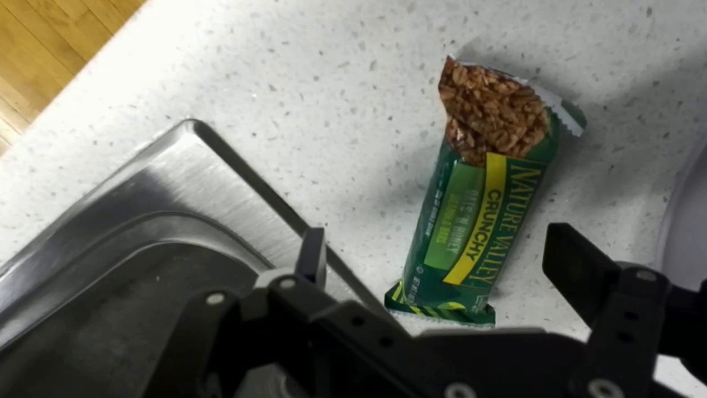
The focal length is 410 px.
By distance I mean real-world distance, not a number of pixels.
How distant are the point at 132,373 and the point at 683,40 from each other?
57.8cm

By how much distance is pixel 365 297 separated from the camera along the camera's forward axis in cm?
22.8

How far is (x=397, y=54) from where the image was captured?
0.537 ft

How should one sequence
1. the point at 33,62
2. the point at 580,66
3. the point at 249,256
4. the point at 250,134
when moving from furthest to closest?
the point at 33,62, the point at 249,256, the point at 250,134, the point at 580,66

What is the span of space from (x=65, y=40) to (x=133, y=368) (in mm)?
974

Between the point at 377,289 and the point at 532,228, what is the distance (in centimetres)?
8.7

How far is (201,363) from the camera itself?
0.08 meters

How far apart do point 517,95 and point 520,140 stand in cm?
1.7

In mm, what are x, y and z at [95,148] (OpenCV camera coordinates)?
(-125, -25, 200)

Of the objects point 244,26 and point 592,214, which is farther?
point 592,214

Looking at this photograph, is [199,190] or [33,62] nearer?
[199,190]

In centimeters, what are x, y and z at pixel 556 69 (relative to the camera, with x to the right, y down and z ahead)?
(8.0, -5.1, 16.0)

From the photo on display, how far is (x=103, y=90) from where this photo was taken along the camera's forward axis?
0.18 meters

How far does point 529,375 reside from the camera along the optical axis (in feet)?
0.27

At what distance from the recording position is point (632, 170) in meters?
0.18

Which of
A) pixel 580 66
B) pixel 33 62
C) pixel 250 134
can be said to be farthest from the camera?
pixel 33 62

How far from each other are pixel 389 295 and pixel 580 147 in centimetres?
11.4

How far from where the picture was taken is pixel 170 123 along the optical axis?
7.45 inches

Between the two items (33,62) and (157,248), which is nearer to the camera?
(157,248)

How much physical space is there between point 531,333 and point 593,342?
1.5cm

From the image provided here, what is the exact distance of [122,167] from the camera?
0.20 meters

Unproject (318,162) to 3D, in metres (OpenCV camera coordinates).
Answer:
(-0.016, -0.017, 0.191)

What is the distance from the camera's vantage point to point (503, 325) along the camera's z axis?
230 millimetres
